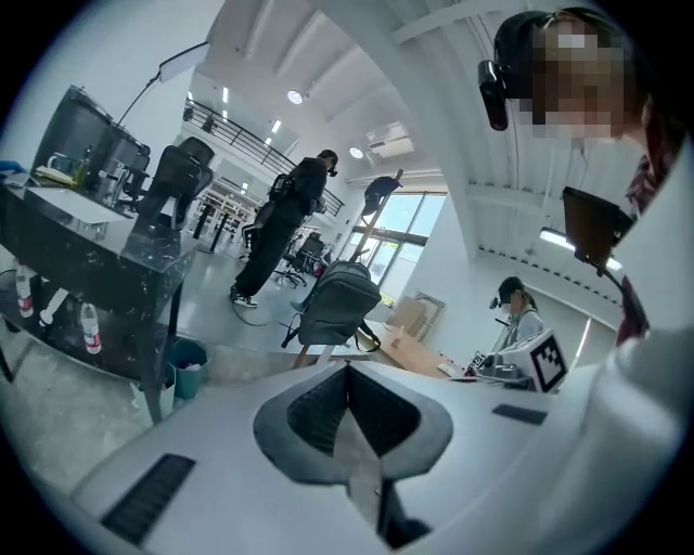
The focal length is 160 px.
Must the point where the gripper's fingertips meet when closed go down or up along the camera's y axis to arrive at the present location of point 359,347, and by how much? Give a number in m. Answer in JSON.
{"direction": "down", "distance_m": 0.331}

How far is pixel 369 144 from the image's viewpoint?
429.5 cm

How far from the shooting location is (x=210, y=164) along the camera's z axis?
140.25 inches

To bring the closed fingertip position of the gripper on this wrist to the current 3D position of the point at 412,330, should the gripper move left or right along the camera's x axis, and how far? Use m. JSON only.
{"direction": "right", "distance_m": 1.463}

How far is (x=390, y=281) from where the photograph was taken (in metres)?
4.685

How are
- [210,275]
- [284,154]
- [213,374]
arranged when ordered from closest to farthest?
[213,374], [210,275], [284,154]

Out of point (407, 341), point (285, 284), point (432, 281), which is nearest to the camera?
point (407, 341)

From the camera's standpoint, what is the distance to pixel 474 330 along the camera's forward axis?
2.723 meters

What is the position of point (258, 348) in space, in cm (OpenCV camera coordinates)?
(-60.1, 45.8, 100.2)

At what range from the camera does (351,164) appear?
5805 millimetres

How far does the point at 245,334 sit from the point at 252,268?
598 millimetres

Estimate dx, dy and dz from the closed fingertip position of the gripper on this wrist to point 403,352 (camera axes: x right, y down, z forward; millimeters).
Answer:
(365, 405, 867)

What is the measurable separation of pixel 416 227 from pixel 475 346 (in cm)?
359.6

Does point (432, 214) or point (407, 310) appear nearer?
point (407, 310)

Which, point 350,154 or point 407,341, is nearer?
point 407,341

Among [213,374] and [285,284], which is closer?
[213,374]

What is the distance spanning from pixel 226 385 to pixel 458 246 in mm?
4584

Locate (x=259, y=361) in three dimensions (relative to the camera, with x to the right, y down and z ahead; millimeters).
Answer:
(-609, 562, 1010)

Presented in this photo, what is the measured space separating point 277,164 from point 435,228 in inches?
225.22

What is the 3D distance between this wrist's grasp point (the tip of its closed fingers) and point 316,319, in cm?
62.5

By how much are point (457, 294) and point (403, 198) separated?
3.849m

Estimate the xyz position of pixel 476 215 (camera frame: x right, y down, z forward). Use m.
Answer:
(2.192, -1.127, 2.212)

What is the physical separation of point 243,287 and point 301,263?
1.914 metres

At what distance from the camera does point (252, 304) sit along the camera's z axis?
1504 millimetres

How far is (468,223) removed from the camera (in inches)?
87.87

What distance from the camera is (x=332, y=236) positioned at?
6.382m

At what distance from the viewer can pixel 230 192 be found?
4.403 m
